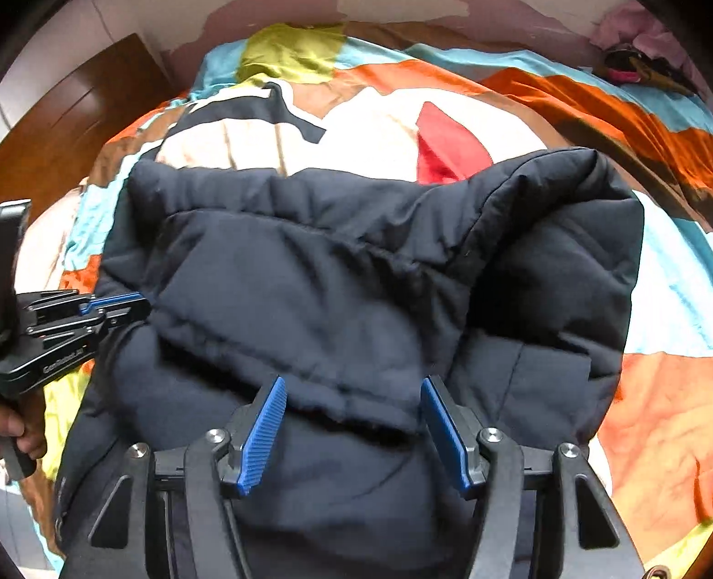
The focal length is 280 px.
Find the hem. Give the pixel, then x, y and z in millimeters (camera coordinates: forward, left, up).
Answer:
(339, 402), at (112, 7, -48)

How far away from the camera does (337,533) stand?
0.080m

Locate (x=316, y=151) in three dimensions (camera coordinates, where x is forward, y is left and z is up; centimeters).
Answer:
(26.2, 4.0, 14.2)

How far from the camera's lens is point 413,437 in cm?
10.7

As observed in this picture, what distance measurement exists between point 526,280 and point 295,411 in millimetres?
130

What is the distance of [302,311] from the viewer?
0.128 m

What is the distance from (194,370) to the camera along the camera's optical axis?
0.441 feet

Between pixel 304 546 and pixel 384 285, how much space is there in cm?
12.9

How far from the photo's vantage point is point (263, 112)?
11.08 inches

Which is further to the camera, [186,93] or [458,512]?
[186,93]

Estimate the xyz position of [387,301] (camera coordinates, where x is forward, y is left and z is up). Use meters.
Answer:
(0.130, -0.015, -0.006)

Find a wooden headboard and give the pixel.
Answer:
(69, 124)

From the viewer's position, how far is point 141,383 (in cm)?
13.4

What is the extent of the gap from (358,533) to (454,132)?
13.49 inches

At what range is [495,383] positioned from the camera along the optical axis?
11.4 centimetres

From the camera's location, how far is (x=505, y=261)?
0.128m

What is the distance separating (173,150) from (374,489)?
43.3cm

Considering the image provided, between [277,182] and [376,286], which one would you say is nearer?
[376,286]
